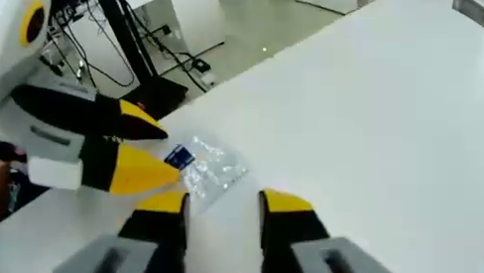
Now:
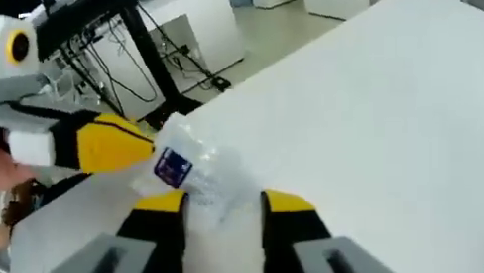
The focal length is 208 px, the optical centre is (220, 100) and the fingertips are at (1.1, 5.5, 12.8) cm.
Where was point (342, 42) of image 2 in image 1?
[336, 40]
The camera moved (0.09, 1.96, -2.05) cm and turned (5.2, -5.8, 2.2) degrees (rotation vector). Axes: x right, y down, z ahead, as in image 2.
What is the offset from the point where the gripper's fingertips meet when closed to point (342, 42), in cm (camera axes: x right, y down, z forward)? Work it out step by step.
In image 1: (336, 40)
Lens distortion: too large to triangulate
Depth ~ 24.0 cm
Right of the camera ~ 16.6 cm
Down from the camera ~ -7.9 cm
From the fingertips = (right, down, depth) - fingertips = (16.6, -7.9, 24.0) - (1.1, 5.5, 12.8) = (15.5, -13.4, 11.2) cm
Between the fingers? no
